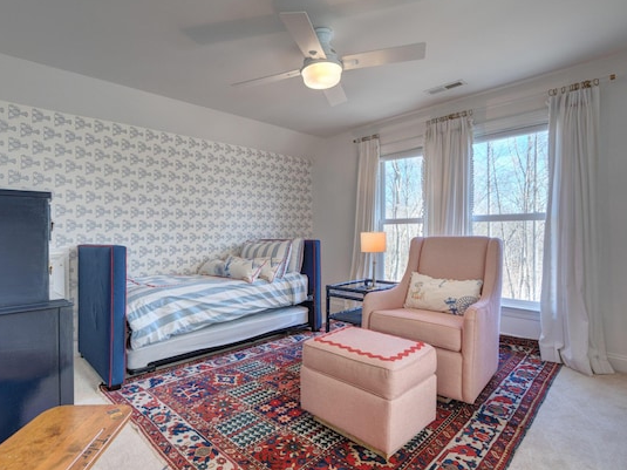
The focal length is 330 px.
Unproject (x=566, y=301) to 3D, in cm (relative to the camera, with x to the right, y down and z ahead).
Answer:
(204, 54, 286)

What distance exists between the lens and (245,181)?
4218 mm

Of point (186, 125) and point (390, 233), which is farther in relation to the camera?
point (390, 233)

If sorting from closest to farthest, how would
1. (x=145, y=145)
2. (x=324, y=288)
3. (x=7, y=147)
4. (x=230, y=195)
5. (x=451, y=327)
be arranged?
(x=451, y=327) < (x=7, y=147) < (x=145, y=145) < (x=230, y=195) < (x=324, y=288)

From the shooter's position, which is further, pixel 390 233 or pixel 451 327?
pixel 390 233

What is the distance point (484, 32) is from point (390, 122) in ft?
5.96

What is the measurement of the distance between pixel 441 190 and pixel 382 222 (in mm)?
904

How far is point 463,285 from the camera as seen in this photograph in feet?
8.32

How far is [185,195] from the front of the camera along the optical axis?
12.0 feet

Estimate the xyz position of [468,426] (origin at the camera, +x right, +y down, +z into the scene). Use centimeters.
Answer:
(84, 105, 189)

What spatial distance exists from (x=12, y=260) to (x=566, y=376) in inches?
134

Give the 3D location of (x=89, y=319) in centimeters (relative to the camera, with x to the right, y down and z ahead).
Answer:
(-174, 65, 245)

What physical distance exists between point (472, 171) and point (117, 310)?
3.43 metres

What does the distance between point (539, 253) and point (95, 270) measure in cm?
379

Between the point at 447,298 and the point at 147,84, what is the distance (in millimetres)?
3113

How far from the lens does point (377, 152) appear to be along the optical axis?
14.1 ft

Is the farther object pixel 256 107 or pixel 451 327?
pixel 256 107

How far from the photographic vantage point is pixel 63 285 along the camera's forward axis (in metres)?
2.74

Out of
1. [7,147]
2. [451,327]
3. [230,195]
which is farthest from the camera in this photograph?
[230,195]

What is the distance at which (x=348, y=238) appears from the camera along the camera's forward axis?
4.70 m

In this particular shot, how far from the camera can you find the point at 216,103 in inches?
135

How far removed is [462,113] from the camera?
3.54 m

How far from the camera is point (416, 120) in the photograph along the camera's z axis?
13.0 ft
